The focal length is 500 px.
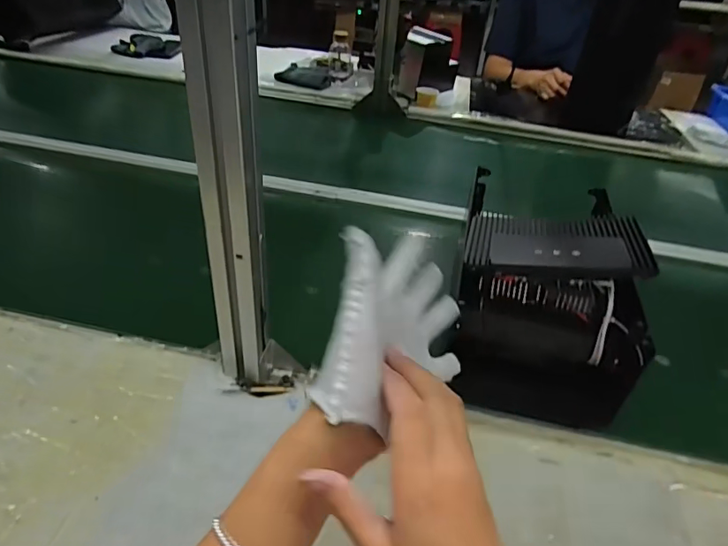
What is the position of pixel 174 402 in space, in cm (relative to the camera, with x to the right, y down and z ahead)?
(-19.7, 13.5, 52.4)

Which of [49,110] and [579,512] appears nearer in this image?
[579,512]

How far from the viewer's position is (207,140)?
1.273ft

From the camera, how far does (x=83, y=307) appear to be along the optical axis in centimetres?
206.0

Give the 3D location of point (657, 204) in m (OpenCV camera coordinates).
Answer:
(0.723, -0.168, 1.238)

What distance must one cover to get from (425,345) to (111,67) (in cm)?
157.9

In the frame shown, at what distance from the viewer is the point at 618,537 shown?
1.493ft

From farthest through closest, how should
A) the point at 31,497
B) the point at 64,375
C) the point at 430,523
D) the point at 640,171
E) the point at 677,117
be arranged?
the point at 677,117 → the point at 640,171 → the point at 64,375 → the point at 31,497 → the point at 430,523

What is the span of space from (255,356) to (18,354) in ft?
0.899

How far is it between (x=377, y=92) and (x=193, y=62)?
3.111 ft

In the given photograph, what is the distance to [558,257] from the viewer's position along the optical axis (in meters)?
0.521

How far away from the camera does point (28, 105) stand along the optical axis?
60.70 inches

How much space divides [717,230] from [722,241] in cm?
2.8

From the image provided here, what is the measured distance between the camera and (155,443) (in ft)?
1.617

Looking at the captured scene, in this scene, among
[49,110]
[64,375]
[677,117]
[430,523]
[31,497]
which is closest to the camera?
[430,523]

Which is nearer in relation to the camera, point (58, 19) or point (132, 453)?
point (132, 453)

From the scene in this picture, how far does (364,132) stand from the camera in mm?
1171

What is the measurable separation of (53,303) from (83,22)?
1.048m

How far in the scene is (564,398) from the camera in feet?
1.910

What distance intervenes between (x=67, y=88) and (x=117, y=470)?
150.7cm

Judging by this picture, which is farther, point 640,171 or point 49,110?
point 49,110

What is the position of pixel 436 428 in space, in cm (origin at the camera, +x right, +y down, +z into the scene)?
(4.0, 8.7, 28.2)

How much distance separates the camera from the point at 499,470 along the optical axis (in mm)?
486
